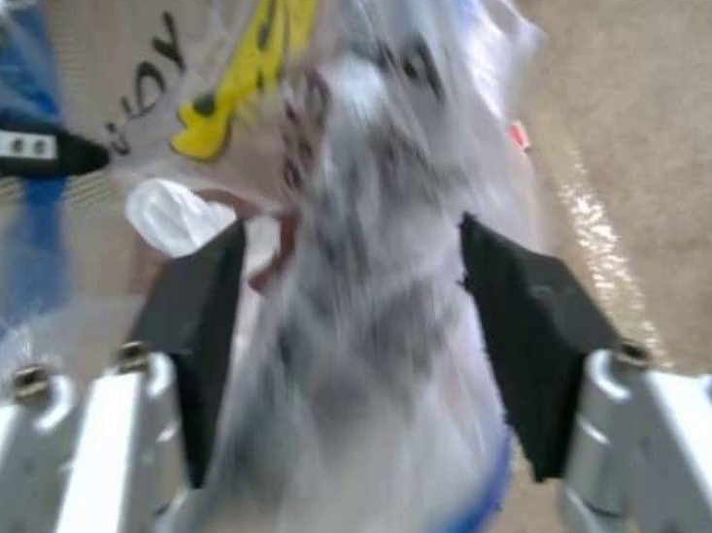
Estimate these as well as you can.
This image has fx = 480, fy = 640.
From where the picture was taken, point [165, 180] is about 25.2 centimetres away.
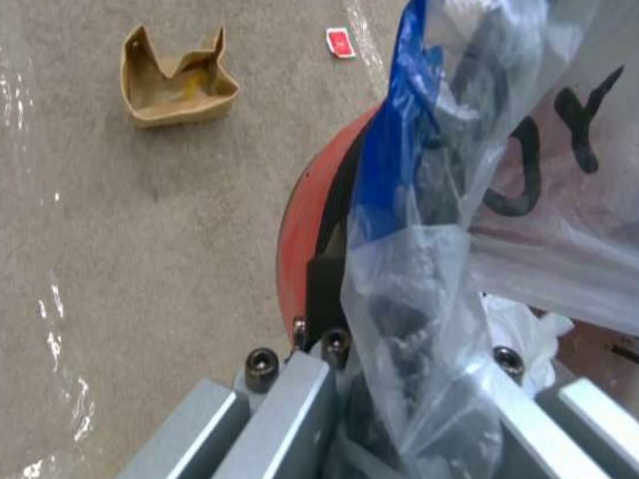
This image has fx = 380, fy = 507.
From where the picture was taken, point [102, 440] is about 39.9 centimetres away.
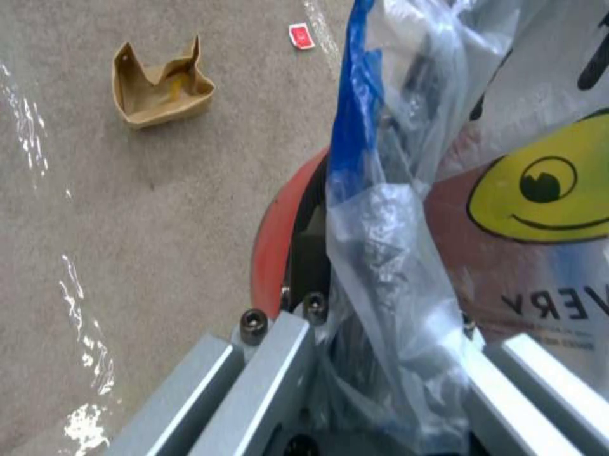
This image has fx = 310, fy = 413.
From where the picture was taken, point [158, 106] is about 48.8 centimetres away.
